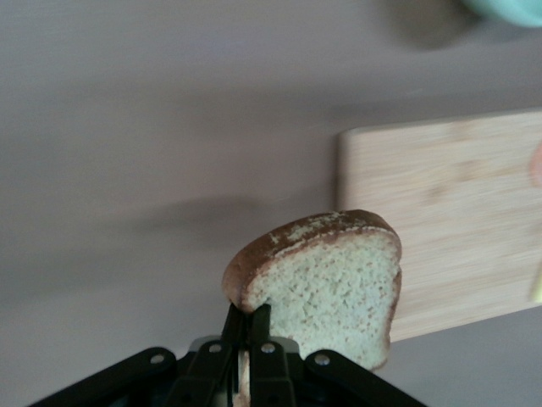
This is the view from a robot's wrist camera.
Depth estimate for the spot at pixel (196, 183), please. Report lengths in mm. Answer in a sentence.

That's 251 mm.

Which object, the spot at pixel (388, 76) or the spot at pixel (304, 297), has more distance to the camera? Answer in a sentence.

The spot at pixel (388, 76) sits farther back.

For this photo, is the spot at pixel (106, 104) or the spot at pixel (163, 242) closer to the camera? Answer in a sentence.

The spot at pixel (106, 104) is closest.

